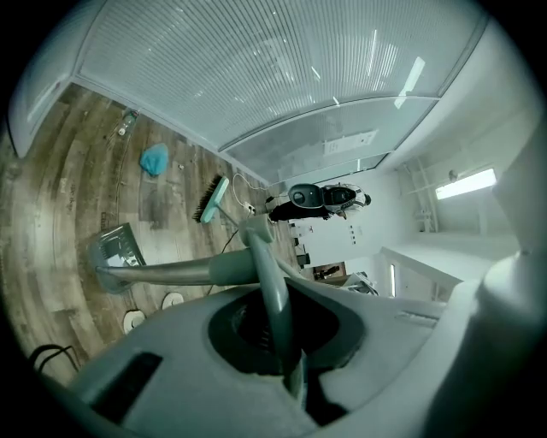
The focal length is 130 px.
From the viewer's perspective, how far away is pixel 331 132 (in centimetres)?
113.3

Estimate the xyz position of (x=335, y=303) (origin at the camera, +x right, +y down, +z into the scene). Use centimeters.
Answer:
(3.4, 4.9, 6.3)

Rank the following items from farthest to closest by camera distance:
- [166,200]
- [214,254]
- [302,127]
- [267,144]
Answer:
[267,144] → [302,127] → [214,254] → [166,200]

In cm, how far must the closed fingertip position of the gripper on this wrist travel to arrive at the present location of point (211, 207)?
48.9

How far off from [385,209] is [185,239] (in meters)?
3.790

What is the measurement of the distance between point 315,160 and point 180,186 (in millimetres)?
1680

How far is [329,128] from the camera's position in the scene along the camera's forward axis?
3.533 feet

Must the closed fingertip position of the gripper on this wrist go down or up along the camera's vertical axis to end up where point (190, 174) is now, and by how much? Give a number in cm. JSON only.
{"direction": "up", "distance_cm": 37.1}

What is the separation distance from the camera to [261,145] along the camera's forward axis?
1205 mm

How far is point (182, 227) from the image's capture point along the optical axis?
67.4cm

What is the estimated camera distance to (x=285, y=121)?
0.912m

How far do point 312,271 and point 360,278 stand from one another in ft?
11.883

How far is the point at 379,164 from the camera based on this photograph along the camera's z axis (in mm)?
2274

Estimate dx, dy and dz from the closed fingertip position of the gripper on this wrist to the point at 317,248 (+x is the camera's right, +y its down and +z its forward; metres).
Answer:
(1.005, 0.695, 2.925)

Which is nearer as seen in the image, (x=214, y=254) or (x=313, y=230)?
(x=214, y=254)

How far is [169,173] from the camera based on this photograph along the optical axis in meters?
0.641

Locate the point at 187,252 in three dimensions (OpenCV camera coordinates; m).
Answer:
(-0.526, 0.206, 0.663)

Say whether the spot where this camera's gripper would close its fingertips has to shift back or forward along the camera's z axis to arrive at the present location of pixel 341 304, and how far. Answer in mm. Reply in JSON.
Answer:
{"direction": "back", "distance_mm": 49}

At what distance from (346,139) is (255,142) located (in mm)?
1056

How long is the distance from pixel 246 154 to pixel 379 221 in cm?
326.1

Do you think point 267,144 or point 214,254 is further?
point 267,144

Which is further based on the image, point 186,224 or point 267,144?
point 267,144

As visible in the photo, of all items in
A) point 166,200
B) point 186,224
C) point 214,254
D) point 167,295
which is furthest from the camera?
point 214,254

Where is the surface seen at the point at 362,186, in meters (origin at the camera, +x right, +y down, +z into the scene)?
(2.100, -0.758, 2.740)

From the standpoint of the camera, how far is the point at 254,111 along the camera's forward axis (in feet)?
2.588

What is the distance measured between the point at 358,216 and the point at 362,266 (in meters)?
1.321

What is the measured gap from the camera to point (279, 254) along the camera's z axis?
2.182 metres
